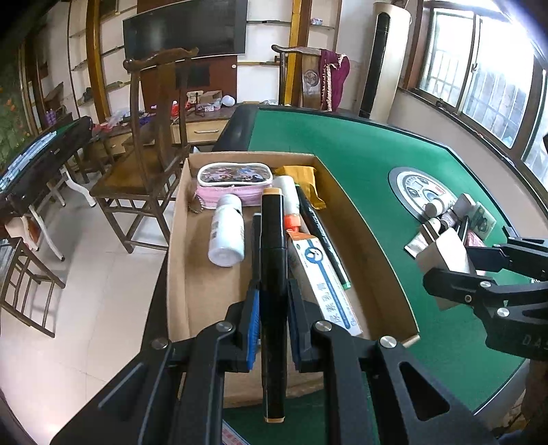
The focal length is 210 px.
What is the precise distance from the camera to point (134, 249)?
3.591ft

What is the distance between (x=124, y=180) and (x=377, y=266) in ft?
3.290

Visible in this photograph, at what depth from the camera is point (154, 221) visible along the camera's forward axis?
122.3 centimetres

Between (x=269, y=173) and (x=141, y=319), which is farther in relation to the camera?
(x=141, y=319)

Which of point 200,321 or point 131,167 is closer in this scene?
point 200,321

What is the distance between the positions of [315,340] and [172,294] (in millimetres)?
126

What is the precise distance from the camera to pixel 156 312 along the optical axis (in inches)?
7.03

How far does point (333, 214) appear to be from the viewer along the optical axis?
10.94 inches

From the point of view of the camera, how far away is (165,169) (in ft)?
2.689

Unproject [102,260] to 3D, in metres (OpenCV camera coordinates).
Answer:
(-1.110, 0.193, 1.015)

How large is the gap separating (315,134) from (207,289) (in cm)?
44.7

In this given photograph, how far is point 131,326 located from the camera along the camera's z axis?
79.6cm

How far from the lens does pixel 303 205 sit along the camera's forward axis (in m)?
0.248

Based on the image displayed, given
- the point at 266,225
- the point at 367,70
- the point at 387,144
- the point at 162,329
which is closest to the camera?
the point at 266,225

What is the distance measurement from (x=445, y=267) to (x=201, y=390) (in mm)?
140

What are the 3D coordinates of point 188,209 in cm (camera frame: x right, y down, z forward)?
(-11.0, -2.7, 25.6)

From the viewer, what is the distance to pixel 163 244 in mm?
1113
